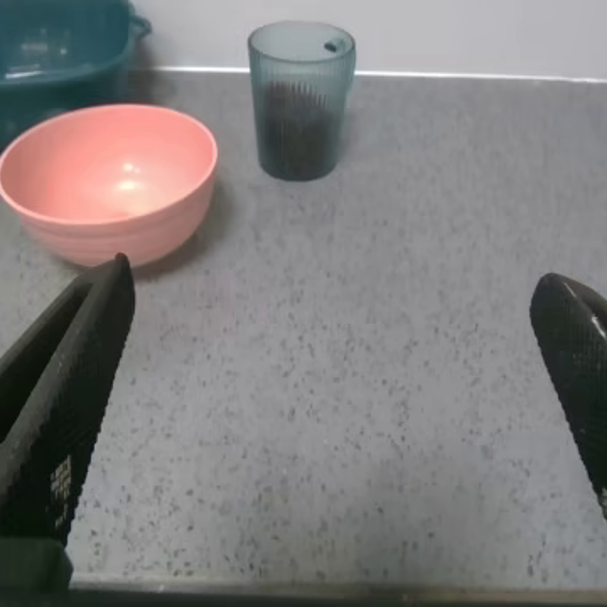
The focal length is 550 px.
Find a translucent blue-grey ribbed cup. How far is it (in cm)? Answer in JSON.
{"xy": [317, 76], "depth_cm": 40.9}
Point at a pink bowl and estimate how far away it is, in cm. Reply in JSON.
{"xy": [105, 176], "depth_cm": 43.8}
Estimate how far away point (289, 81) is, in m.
0.412
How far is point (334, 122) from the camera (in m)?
0.450
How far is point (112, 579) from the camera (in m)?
0.254
